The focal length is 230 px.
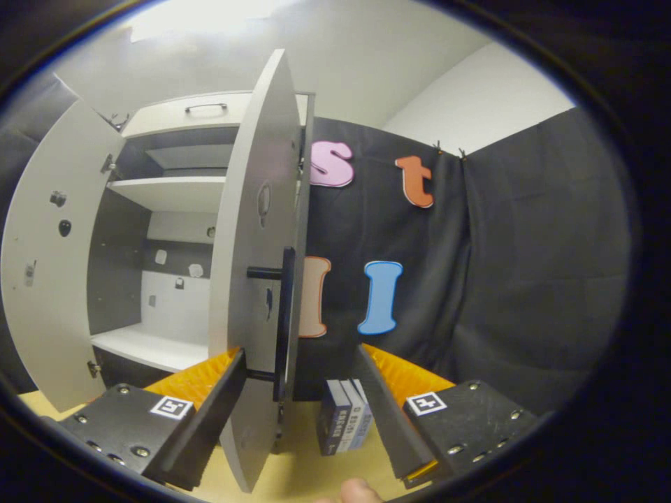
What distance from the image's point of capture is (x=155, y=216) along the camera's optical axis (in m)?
0.53

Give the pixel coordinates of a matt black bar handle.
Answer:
(286, 314)

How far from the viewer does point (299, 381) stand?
674 mm

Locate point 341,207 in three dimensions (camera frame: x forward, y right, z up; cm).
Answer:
(73.4, 2.3, 16.6)

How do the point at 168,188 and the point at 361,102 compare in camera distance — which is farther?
the point at 361,102

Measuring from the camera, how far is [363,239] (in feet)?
2.42

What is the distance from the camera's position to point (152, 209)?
50.9 centimetres

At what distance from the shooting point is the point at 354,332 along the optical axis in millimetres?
720

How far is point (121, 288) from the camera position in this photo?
0.39 metres

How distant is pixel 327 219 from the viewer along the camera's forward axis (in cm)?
72.0

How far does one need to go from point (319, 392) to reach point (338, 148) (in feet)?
3.46

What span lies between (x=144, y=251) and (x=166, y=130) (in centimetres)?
42.7

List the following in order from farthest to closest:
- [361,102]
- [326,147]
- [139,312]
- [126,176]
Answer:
1. [361,102]
2. [326,147]
3. [139,312]
4. [126,176]

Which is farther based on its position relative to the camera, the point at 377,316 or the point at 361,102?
the point at 361,102

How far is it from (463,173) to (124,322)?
1.43 m

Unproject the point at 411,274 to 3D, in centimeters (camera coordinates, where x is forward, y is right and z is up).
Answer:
(76.5, 27.5, -9.3)

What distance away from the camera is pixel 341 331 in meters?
0.71

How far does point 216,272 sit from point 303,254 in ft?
0.81
